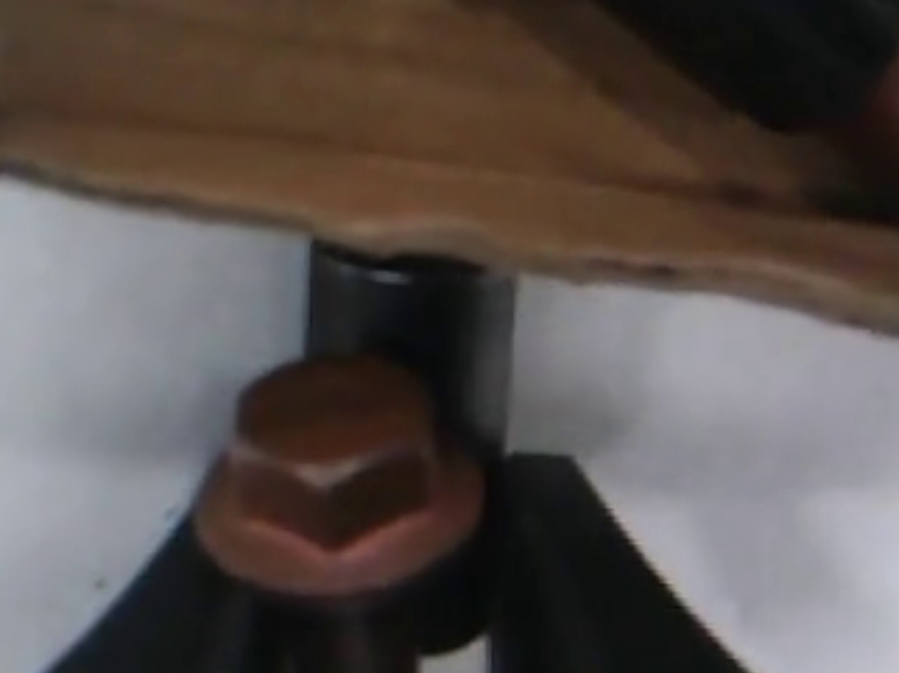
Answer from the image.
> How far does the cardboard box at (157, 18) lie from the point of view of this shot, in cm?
about 11.1 centimeters
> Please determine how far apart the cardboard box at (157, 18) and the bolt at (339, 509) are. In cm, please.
about 4.2 centimeters
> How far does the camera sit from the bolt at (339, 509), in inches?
about 3.7 inches
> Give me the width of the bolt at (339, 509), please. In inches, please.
about 0.7 inches
